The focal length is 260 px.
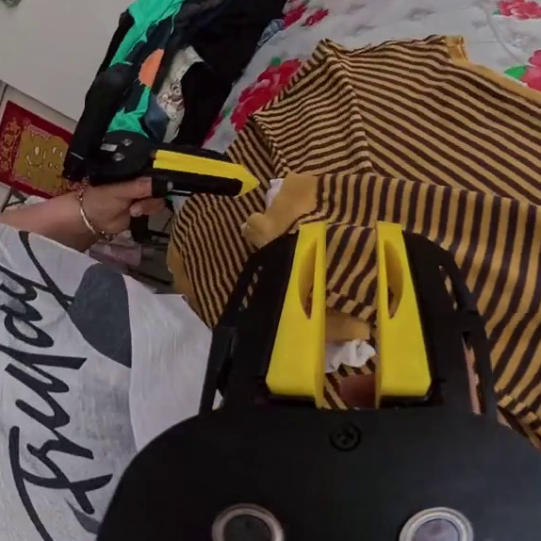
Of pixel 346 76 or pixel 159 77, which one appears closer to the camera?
pixel 346 76

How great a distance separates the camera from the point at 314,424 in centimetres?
5.1

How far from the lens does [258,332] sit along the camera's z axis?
3.12 inches

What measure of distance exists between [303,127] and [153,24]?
56.8cm

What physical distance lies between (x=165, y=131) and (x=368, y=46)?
59.0 cm

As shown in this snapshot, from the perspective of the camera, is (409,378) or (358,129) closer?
(409,378)

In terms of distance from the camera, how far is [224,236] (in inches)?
15.23

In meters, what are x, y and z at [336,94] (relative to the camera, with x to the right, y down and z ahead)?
(0.079, -0.238, 0.299)

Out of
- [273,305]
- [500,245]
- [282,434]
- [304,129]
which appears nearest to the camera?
[282,434]

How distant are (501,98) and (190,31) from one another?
758 millimetres

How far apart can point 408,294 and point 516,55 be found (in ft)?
1.151

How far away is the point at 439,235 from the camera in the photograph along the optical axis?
19.0 cm

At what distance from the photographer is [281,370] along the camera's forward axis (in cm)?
6.9

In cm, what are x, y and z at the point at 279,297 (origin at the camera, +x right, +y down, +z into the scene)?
(0.3, 0.9, 8.7)

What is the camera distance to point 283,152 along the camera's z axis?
0.350 m

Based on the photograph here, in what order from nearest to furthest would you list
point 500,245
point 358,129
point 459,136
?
point 500,245 → point 459,136 → point 358,129

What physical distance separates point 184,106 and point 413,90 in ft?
1.879

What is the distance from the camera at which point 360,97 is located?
281 mm

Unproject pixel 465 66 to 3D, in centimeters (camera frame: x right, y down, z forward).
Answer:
(20.7, -22.8, 18.0)

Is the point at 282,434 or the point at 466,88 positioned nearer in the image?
the point at 282,434

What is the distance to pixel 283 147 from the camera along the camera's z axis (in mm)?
353

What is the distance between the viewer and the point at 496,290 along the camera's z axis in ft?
0.495

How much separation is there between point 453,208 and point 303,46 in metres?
0.494
